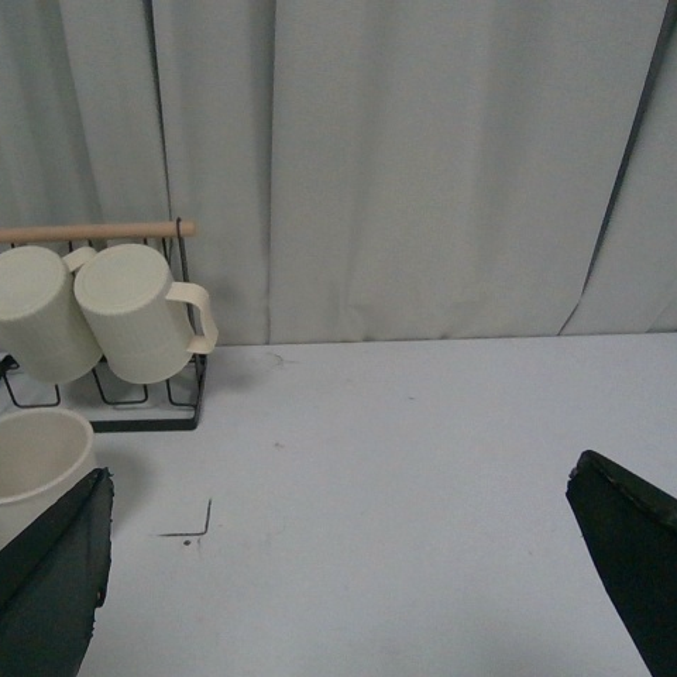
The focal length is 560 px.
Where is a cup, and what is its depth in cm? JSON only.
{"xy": [129, 296], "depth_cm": 42.0}
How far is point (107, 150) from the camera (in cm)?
49.6
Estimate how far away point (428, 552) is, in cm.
39.7
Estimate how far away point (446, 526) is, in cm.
41.7
